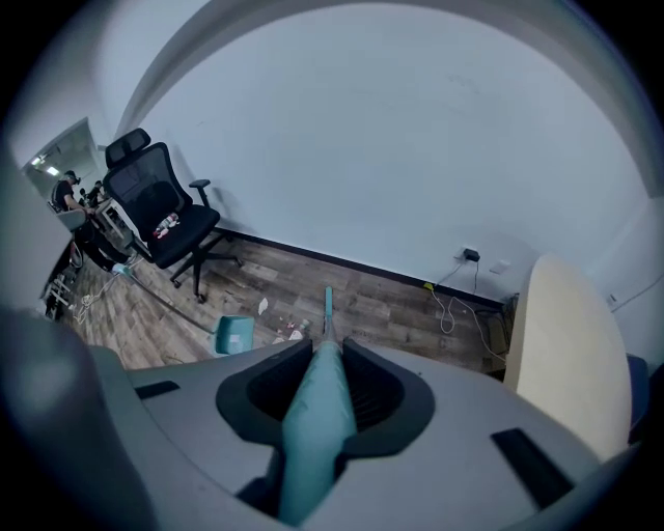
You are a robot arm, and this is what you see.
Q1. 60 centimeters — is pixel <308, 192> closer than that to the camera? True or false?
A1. False

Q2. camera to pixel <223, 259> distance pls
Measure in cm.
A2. Around 118.5 centimeters

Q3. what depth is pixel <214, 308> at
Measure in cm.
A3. Around 91.0 centimeters

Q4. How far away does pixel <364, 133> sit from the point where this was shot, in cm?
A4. Around 47.3 centimeters

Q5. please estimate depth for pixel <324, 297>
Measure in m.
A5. Around 0.969 meters

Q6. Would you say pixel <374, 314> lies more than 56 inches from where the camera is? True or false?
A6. False

